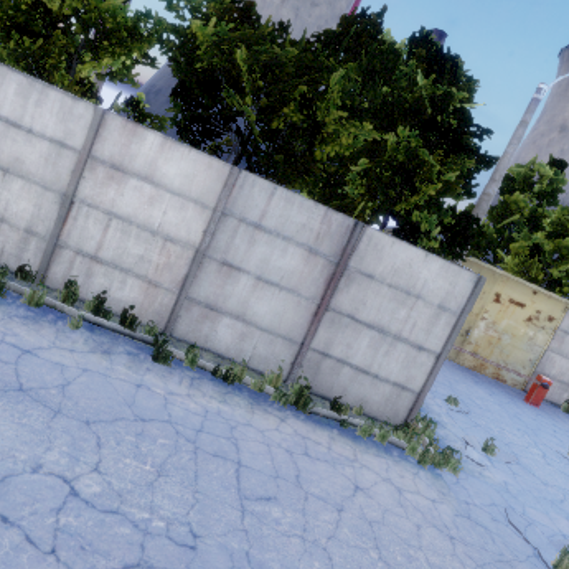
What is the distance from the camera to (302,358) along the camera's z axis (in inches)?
440

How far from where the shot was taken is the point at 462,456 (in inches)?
465

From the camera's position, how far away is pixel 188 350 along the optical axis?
10.0 m

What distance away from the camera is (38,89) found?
31.8 ft

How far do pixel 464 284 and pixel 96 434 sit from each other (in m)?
7.59

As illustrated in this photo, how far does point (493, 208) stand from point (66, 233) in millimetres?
29920

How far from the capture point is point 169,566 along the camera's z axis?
5.48m

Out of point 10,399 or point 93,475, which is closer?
point 93,475

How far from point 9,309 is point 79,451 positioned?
3799mm

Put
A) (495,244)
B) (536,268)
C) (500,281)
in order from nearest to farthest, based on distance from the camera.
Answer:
(500,281)
(536,268)
(495,244)

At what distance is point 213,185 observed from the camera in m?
10.3

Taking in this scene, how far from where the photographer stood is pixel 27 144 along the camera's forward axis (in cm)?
992

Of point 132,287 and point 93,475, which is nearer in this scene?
point 93,475

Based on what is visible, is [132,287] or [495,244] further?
[495,244]

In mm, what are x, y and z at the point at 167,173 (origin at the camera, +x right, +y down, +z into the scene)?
(-2290, -2174, 10195)

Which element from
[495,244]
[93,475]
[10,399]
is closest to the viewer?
[93,475]

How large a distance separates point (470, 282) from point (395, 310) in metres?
1.66

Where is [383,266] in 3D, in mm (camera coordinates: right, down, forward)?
(2016, -391, 10784)

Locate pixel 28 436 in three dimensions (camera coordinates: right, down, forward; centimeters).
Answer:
(-305, 180, 637)

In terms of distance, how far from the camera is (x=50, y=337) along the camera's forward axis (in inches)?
347

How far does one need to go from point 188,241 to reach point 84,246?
81.5 inches

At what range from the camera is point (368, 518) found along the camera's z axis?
788 cm

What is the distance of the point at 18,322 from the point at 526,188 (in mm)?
32401
